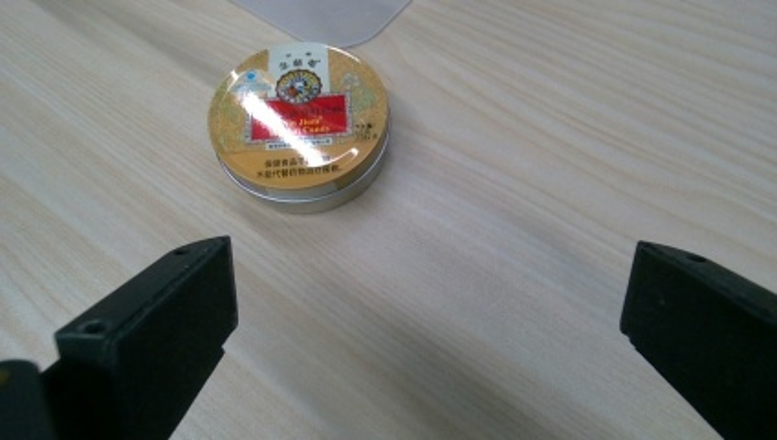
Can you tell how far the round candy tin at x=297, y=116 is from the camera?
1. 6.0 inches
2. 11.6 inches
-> 1.
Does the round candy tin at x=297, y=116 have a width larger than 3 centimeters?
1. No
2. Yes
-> 2.
